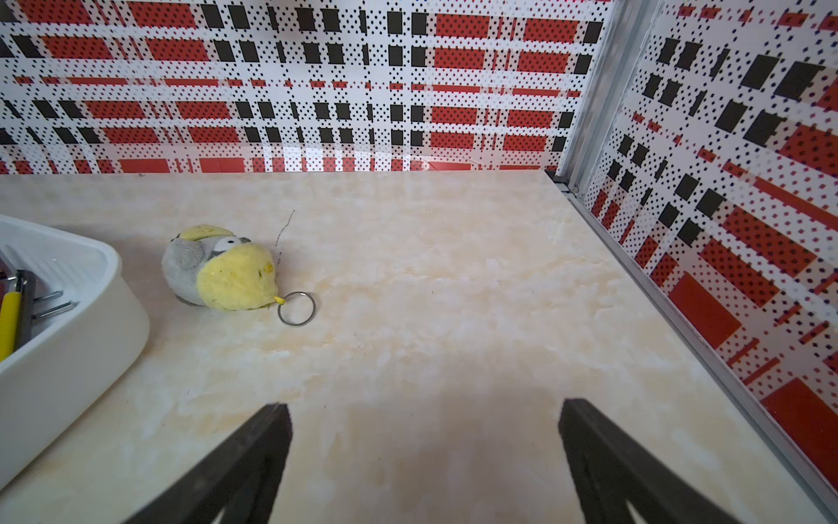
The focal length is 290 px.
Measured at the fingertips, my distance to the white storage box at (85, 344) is 21.1 centimetres.
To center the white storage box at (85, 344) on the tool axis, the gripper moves 19.7 centimetres left and 3.1 centimetres down.
